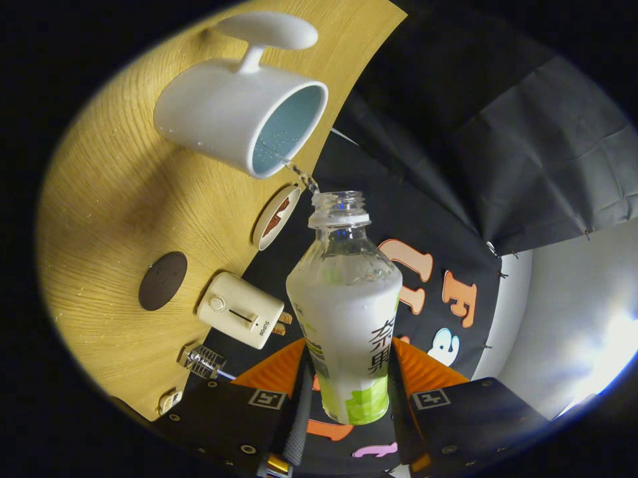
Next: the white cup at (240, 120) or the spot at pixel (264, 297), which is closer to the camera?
white cup at (240, 120)
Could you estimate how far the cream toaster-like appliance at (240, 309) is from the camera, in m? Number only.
0.345
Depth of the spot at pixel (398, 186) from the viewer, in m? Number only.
0.978
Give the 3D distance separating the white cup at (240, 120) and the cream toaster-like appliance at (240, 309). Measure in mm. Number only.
350
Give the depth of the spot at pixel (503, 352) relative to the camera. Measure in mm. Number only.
1086
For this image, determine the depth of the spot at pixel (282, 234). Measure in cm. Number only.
71.4
